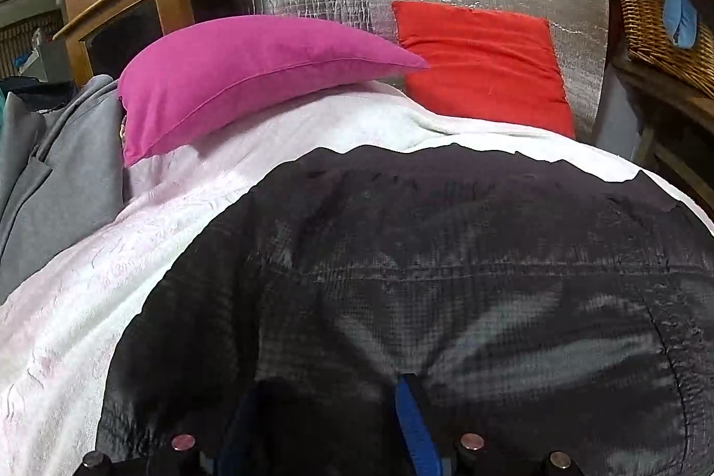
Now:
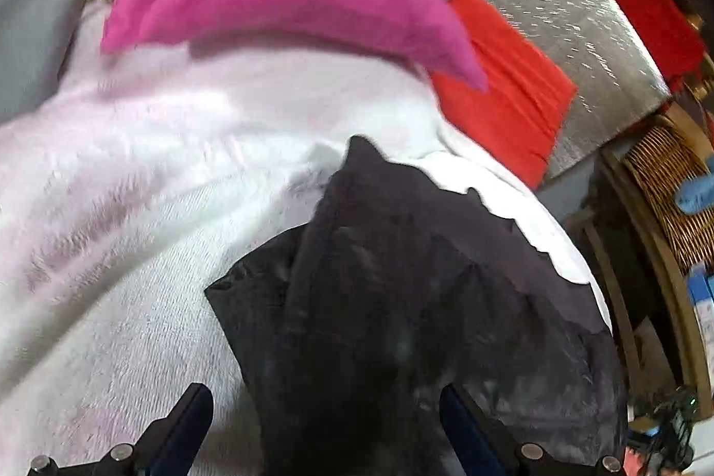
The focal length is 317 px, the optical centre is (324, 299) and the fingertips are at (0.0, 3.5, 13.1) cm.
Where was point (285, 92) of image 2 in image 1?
[272, 153]
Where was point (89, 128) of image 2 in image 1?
[146, 219]
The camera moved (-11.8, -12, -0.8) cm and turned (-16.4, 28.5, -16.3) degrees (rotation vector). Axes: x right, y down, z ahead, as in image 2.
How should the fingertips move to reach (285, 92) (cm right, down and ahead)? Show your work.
In image 1: (272, 153)
Lens distortion: significant, but it mostly cancels in the depth
With the camera's turn undone = (272, 153) rotated by (16.4, -28.5, 16.3) degrees = (130, -78)
Disparity in y = -78 - 92 = -170 px
Pixels from centre = -78 - 299 = -377 px
Depth = (focal length * move down - pixels from centre * move ahead) / disparity = (317 * (-12) - (-377) * (-0.8)) / (-170) = (-3804 - 301.6) / (-170) = -4105.6 / (-170) = 24.2 cm
Right of the camera ~ -3.6 cm
Down from the camera ~ -18.8 cm
From the fingertips = (right, down, depth) - fingertips = (-3.6, -18.8, 24.2) - (0.0, 3.5, 13.1) = (-3.6, -22.3, 11.1) cm
Would closing now pinch that exact spot? no
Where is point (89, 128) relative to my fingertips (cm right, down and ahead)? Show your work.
In image 1: (146, 219)
Lens distortion: significant, but it mostly cancels in the depth
With the camera's turn undone = (146, 219) rotated by (16.4, -28.5, 16.3) degrees = (-183, -124)
Disparity in x = -183 - 89 = -272 px
Pixels from centre = -183 - 324 = -507 px
Depth = (focal length * move right - pixels from centre * move ahead) / disparity = (317 * (-11.8) - (-507) * (-0.8)) / (-272) = (-3740.6 - 405.6) / (-272) = -4146.2 / (-272) = 15.2 cm
Right of the camera ~ -16.7 cm
Down from the camera ~ -12.0 cm
From the fingertips = (right, down, depth) - fingertips = (-16.7, -12.0, 15.2) - (0.0, 3.5, 13.1) = (-16.7, -15.5, 2.1) cm
Would closing now pinch that exact spot? no
